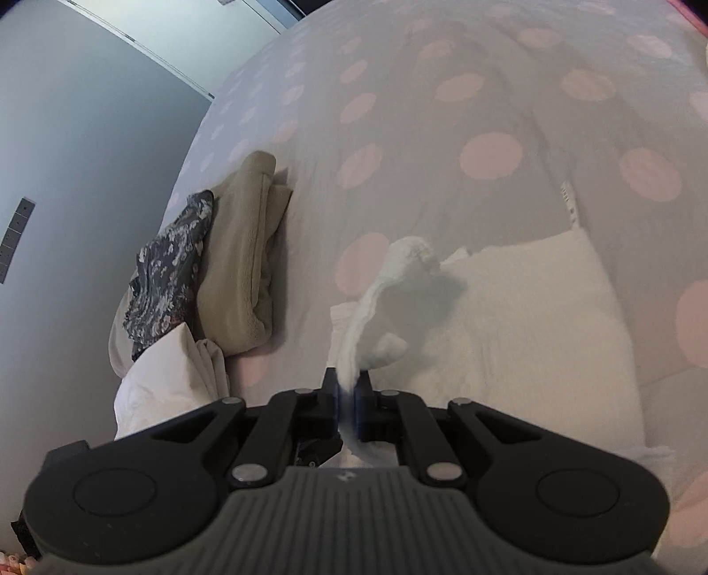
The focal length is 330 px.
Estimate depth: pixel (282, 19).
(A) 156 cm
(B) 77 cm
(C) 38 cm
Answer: A
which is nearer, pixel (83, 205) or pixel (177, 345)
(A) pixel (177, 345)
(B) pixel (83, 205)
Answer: A
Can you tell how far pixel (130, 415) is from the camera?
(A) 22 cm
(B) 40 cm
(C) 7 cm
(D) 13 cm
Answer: B
